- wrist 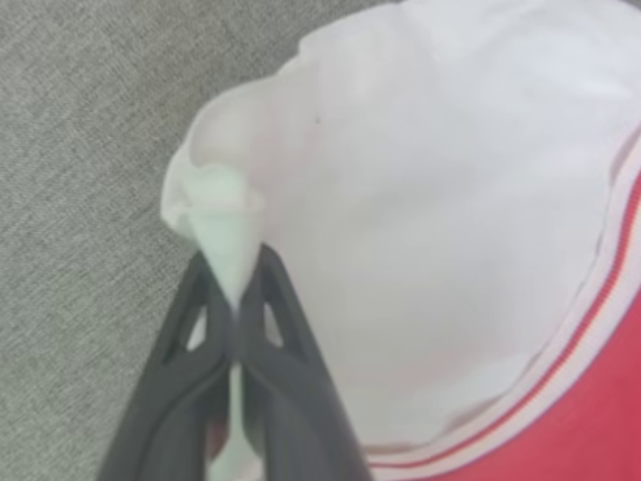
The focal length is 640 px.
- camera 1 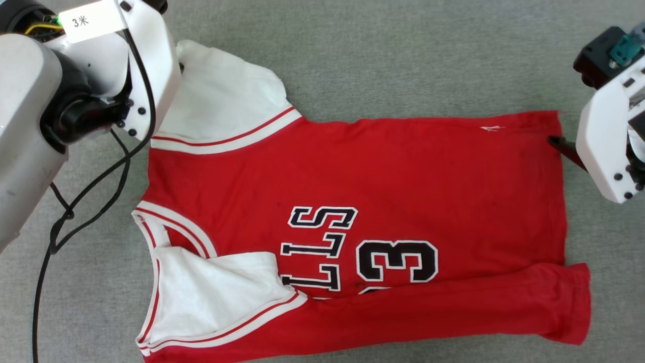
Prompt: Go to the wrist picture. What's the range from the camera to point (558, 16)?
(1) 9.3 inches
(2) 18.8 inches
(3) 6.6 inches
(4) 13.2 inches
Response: 3

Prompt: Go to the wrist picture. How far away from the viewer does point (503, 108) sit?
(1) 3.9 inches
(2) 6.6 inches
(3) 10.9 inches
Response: 2

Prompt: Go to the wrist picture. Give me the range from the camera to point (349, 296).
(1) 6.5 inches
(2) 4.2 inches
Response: 1

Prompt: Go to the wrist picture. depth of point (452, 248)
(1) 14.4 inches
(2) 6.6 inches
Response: 2

